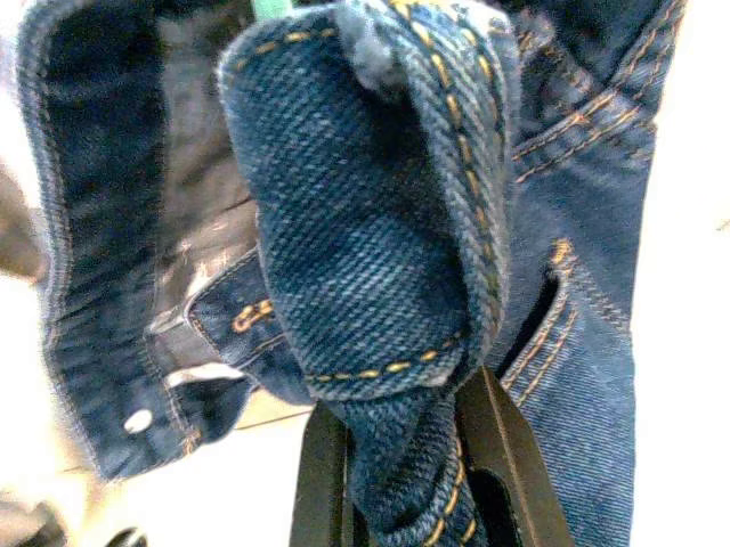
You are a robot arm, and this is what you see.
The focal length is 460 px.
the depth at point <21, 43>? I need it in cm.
About 9.9 cm.
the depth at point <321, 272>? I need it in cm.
About 6.0 cm.
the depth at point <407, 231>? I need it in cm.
About 6.0 cm.
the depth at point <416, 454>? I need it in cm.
About 6.4 cm.
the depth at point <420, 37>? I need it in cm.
About 5.4 cm.
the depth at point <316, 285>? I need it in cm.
About 6.1 cm.
